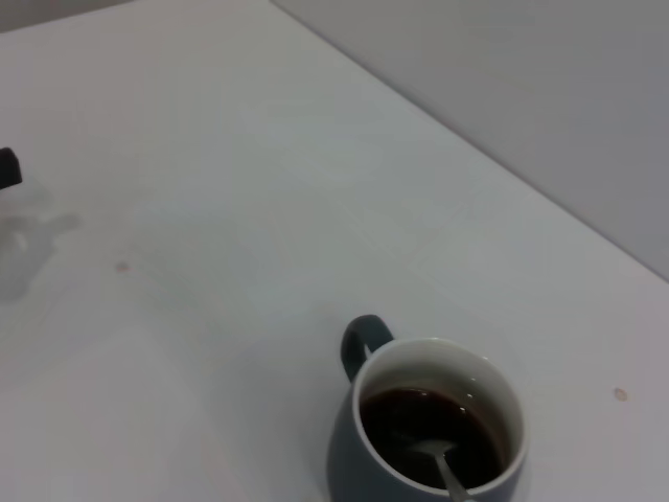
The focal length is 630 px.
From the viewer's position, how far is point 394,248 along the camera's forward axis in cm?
46.6

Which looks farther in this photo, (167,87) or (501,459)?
(167,87)

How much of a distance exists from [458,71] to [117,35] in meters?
0.339

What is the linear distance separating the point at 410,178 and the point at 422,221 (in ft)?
0.164

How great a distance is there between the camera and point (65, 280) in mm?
415

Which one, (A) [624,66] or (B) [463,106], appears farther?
(B) [463,106]

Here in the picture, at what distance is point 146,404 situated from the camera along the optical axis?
0.362 metres

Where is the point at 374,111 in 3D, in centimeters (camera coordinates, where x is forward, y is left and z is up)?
(58.3, -3.0, 13.0)

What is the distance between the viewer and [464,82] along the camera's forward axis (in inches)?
20.56

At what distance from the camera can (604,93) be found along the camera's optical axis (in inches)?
16.63

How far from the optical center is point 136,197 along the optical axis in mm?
475

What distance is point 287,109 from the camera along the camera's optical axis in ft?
1.873

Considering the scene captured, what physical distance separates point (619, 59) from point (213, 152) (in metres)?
0.306

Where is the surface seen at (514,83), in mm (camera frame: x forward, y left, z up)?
(478, -130, 127)

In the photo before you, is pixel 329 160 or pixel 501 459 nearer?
pixel 501 459

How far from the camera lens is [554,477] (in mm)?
359

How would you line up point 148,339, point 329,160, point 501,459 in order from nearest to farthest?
point 501,459, point 148,339, point 329,160

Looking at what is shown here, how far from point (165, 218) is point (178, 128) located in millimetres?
109

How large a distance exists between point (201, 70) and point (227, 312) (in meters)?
0.289

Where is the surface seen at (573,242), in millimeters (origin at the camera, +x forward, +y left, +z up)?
(487, -177, 8)

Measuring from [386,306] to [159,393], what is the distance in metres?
0.155

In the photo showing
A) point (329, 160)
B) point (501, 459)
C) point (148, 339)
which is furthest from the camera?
point (329, 160)

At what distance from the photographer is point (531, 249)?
1.571ft
